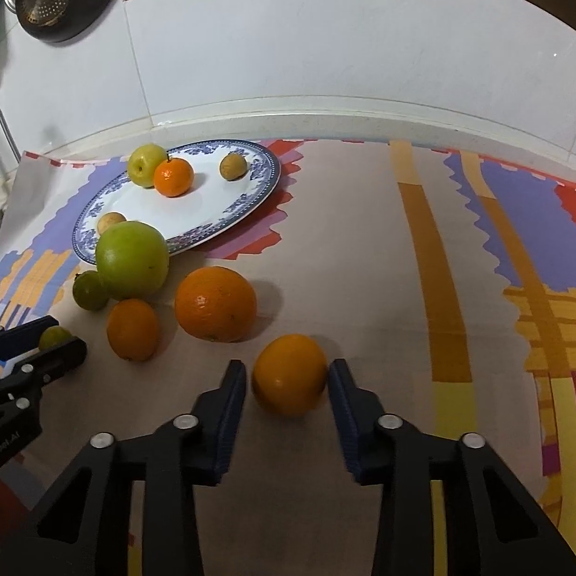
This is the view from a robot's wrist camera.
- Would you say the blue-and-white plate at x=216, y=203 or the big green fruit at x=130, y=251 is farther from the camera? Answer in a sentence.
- Of the blue-and-white plate at x=216, y=203 and the big green fruit at x=130, y=251, the more remote from the camera is the blue-and-white plate.
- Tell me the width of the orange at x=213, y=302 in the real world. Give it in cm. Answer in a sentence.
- From the image, the width of the orange at x=213, y=302 is estimated at 4.2 cm.
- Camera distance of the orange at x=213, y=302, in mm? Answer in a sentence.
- The range from the camera to the orange at x=213, y=302 is 131 mm.
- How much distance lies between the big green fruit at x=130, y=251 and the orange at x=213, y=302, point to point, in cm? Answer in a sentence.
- The orange at x=213, y=302 lies at a distance from the big green fruit at x=130, y=251 of about 5.9 cm.
